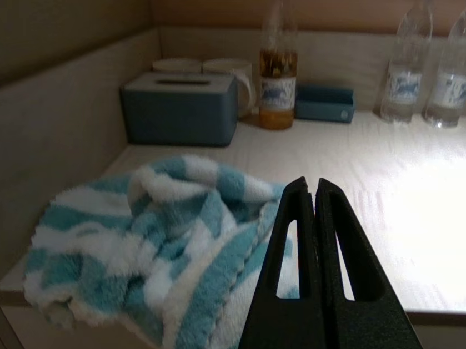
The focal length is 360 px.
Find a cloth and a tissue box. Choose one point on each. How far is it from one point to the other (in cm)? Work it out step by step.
Cloth: pixel (151, 237), depth ≈ 32.3 cm
Tissue box: pixel (180, 112), depth ≈ 54.9 cm
Offset across the image ≈ 17.3 cm
Depth offset = 54.9 - 32.3 = 22.6 cm
Distance = √(offset across the image² + depth offset²) = √(17.3² + 22.6²) = 28.5 cm
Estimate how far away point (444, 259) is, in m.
0.378
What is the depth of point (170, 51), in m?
0.703
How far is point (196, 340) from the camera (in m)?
0.275
